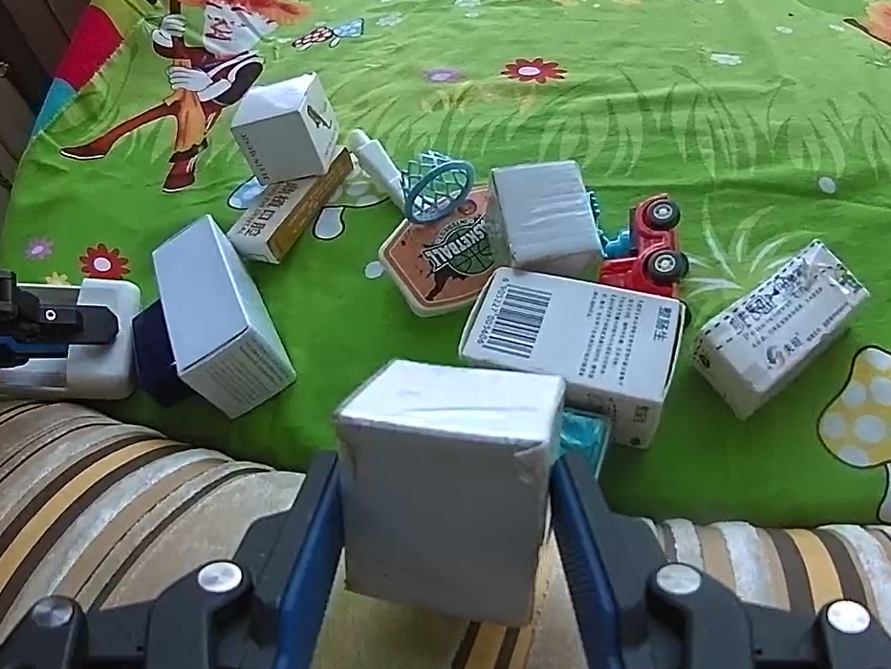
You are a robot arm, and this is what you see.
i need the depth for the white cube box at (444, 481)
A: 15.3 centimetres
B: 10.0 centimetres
B

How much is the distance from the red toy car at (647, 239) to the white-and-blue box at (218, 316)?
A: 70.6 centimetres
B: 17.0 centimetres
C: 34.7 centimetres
B

